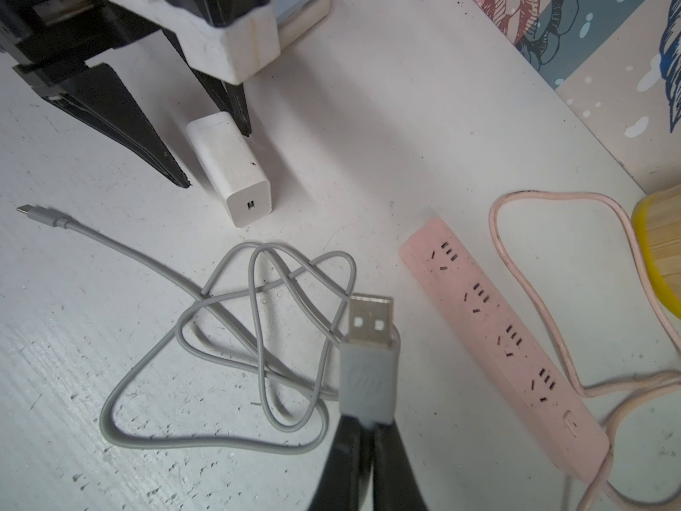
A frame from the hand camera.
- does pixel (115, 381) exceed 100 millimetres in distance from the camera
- Yep.
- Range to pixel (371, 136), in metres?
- 0.289 metres.
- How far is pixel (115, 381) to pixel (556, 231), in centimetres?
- 41.6 centimetres.
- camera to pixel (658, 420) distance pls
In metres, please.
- 0.265 metres.
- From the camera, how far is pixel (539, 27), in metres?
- 0.385 metres.
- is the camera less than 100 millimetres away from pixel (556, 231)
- Nope.
